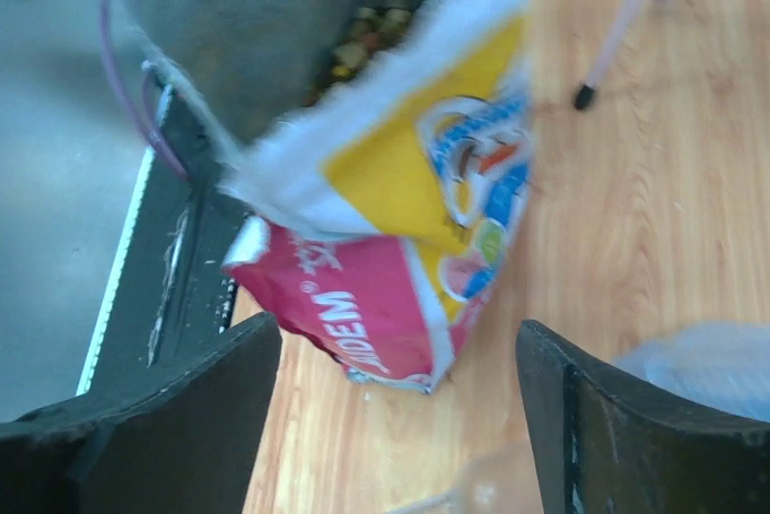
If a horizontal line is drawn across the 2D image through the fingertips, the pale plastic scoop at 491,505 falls below it.
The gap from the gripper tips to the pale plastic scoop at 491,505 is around 0.30 m.
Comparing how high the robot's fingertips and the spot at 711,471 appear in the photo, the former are higher.
